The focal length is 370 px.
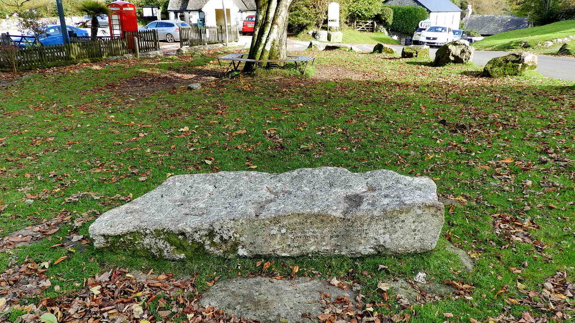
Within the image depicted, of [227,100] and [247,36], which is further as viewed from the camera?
[247,36]

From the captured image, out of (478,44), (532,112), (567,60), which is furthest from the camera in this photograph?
(478,44)

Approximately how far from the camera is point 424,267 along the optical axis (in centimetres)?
397

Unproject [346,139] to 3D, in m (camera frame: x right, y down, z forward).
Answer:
(1.24, -0.47, 7.79)

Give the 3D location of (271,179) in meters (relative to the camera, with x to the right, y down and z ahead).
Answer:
(-0.21, 0.24, 4.80)

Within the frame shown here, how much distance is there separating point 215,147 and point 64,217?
3134mm

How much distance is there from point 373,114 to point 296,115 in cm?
194

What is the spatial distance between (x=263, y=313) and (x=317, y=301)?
525mm

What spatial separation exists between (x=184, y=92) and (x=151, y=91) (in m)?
1.26

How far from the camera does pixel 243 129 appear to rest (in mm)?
8421

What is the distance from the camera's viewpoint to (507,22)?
6446 cm

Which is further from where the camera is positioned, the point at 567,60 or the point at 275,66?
the point at 567,60

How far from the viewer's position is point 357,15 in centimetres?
4257

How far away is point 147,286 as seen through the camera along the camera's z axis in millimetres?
3729

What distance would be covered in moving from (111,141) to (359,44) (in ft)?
97.3

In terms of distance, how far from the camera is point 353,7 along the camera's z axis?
4068 centimetres

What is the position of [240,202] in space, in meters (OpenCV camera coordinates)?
(-0.54, 0.47, 4.16)

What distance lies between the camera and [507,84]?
40.4 feet

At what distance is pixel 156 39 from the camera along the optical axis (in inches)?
840

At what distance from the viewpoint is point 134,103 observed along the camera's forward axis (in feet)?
35.5

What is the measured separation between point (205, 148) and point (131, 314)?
4467mm

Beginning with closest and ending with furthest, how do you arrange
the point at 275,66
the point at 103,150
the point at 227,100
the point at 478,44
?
the point at 103,150, the point at 227,100, the point at 275,66, the point at 478,44

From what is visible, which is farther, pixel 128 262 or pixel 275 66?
pixel 275 66
